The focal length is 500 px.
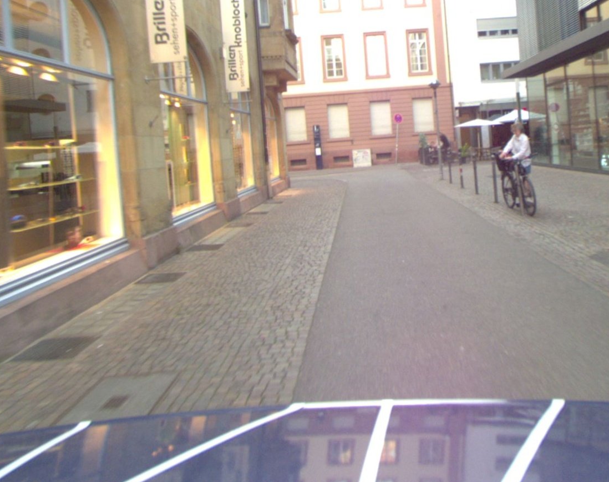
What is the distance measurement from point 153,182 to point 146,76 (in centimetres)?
149

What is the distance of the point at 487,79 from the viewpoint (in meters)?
29.9

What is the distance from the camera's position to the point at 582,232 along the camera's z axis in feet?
25.1

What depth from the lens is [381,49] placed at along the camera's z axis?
101 feet

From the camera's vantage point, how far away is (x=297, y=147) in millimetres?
32017

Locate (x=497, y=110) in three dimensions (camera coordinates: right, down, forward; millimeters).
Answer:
(12497, -8234, 30124)

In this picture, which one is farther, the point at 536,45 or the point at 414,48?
the point at 414,48

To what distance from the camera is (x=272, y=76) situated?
1537 centimetres

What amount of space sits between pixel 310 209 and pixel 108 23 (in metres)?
7.72

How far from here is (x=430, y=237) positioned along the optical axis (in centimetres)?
850

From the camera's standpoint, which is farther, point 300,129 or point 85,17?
point 300,129

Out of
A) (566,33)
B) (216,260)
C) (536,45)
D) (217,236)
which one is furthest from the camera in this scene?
(536,45)

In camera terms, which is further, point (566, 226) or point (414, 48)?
point (414, 48)

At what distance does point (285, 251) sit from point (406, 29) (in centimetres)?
2597

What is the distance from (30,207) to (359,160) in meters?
25.5

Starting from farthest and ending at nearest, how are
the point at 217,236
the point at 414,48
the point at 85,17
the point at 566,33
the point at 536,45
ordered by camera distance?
the point at 414,48
the point at 536,45
the point at 566,33
the point at 217,236
the point at 85,17

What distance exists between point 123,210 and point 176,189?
395 centimetres

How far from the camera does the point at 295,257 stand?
7.86 metres

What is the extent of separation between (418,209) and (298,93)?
70.7 ft

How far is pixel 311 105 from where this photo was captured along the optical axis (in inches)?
1236

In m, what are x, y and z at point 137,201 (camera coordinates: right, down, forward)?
(-2.09, -0.56, 6.98)

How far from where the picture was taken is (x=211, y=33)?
10221 millimetres

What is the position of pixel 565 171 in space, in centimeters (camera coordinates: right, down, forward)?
(915, -232, 1632)
